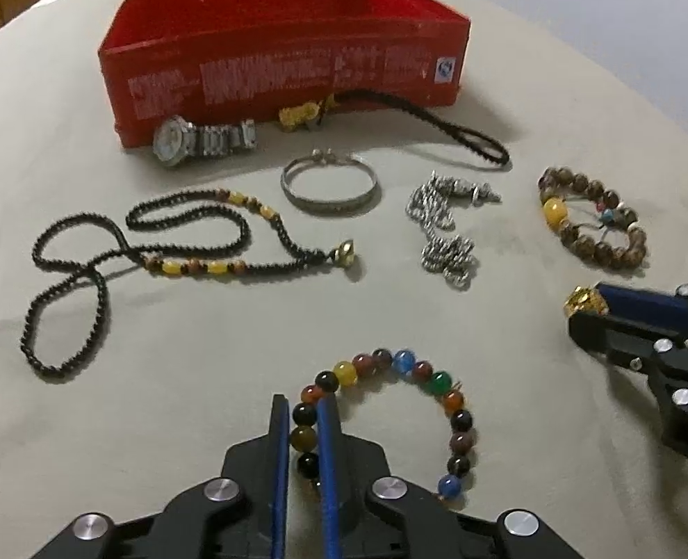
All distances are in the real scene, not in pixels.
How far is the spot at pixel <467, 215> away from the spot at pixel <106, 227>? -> approximately 18.2 cm
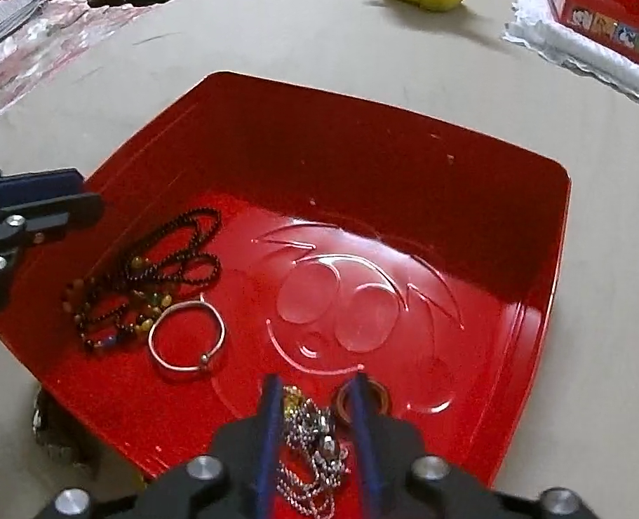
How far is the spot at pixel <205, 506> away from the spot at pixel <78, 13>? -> approximately 236.1 cm
